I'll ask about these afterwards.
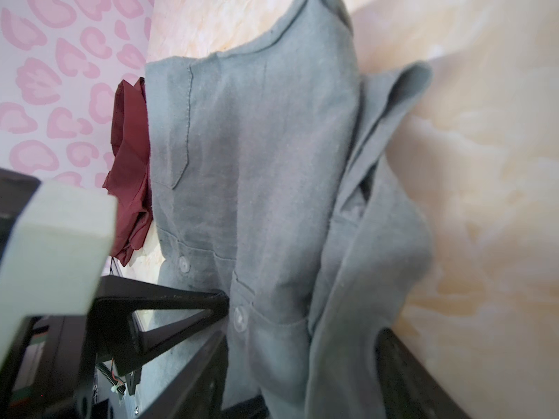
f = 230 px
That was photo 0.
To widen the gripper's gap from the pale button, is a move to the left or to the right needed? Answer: right
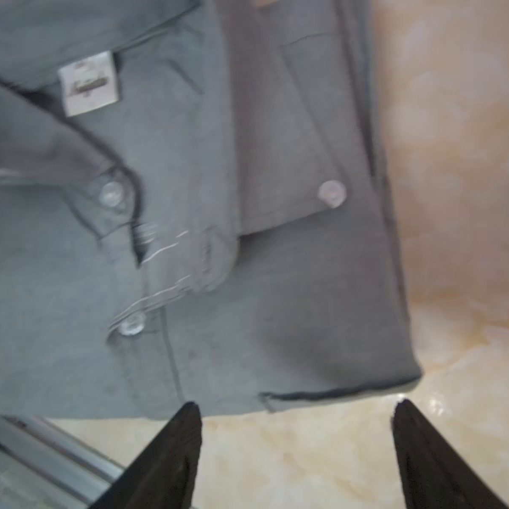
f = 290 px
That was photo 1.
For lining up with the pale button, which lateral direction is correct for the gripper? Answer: right
